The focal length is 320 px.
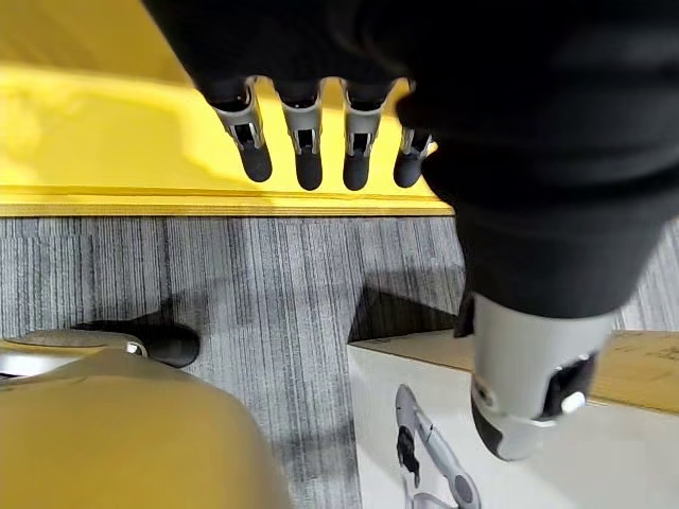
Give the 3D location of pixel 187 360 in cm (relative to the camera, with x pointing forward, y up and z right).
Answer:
(54.0, -16.6, -27.5)

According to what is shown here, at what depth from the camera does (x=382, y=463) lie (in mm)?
550

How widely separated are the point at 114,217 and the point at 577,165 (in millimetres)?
644

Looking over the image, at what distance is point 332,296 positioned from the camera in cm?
65.0

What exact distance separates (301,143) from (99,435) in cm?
15.1

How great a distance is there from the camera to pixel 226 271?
0.58 metres

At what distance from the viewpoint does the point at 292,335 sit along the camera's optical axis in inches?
24.01

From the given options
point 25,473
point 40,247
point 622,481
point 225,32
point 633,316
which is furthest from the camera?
point 633,316

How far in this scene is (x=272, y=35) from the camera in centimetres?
6.6

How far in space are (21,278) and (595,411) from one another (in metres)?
0.73

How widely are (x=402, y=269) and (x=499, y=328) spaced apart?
2.110ft

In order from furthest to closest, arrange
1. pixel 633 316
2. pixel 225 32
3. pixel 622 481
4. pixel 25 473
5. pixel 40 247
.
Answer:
1. pixel 633 316
2. pixel 40 247
3. pixel 622 481
4. pixel 25 473
5. pixel 225 32

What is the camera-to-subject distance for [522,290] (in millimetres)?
70

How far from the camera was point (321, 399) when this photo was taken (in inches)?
24.12

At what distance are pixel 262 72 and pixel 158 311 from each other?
1.846ft

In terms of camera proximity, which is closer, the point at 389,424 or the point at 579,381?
the point at 579,381

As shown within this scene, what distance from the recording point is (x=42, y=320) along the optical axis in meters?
0.48

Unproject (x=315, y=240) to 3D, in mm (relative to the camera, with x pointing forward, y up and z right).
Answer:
(655, 45, -71)

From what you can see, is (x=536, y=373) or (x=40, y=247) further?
(x=40, y=247)

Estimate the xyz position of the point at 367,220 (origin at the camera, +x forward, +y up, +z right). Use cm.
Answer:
(70.6, 9.3, 3.9)

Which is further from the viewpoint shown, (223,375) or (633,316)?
(633,316)

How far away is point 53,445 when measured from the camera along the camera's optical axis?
12.0 cm

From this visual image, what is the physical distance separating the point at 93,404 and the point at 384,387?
0.44 m
